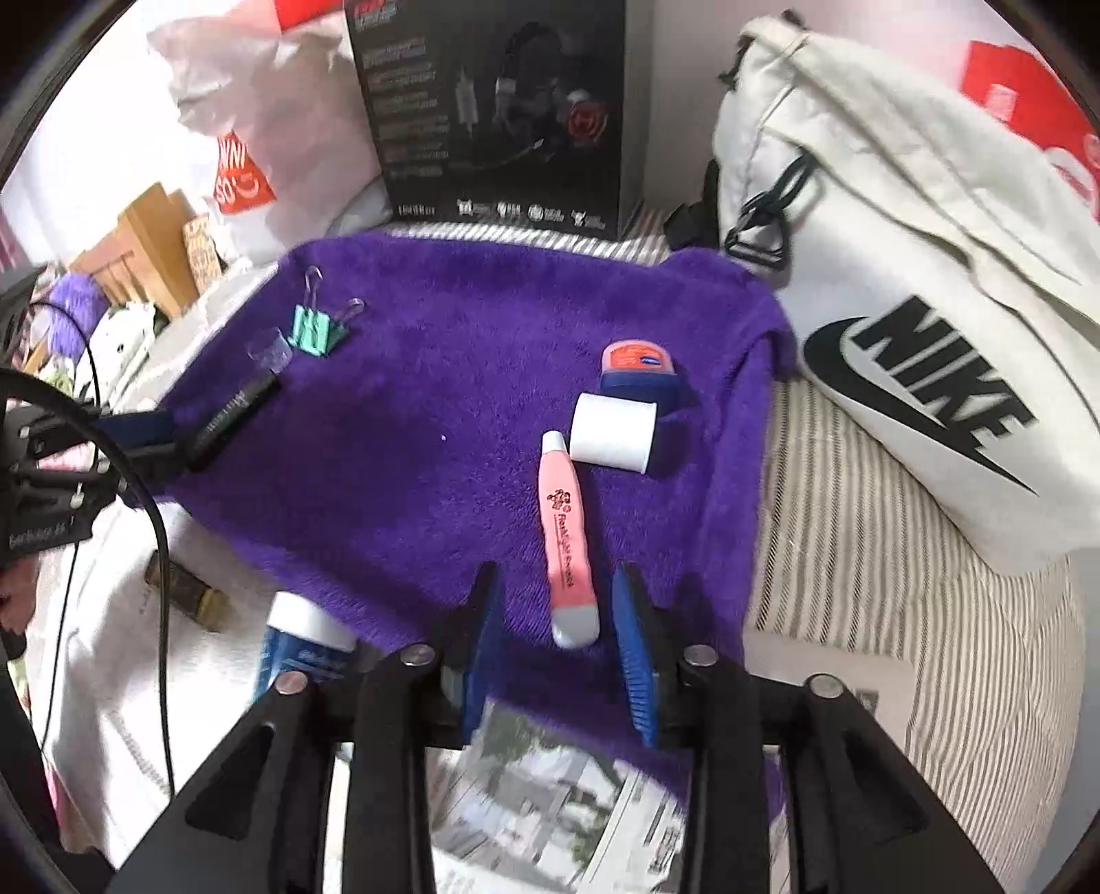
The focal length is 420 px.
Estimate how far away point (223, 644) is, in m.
0.142
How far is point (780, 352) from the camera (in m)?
0.184
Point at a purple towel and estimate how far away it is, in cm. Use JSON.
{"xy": [387, 473], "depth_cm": 18.1}
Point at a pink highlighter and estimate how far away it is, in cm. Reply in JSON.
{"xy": [575, 616], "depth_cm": 13.7}
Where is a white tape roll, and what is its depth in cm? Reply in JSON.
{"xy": [612, 432], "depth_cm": 15.9}
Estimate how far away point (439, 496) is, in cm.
17.4
